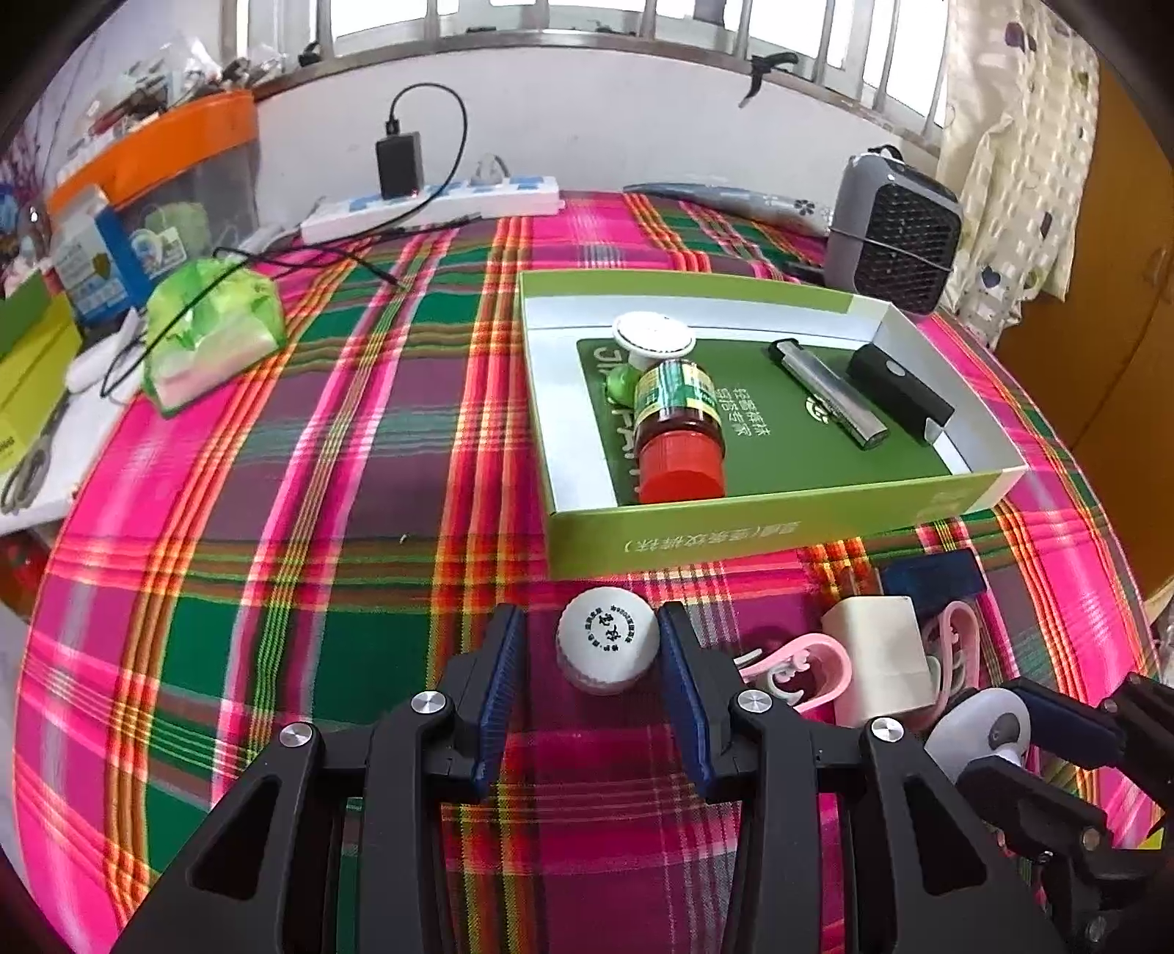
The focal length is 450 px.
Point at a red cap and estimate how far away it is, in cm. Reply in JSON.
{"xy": [679, 461], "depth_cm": 13.3}
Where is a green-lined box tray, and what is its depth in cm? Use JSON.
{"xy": [789, 442], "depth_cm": 18.3}
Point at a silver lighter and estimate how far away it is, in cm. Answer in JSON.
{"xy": [841, 398], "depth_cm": 19.3}
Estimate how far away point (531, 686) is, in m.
0.119
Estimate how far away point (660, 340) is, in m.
0.167
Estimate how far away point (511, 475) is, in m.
0.163
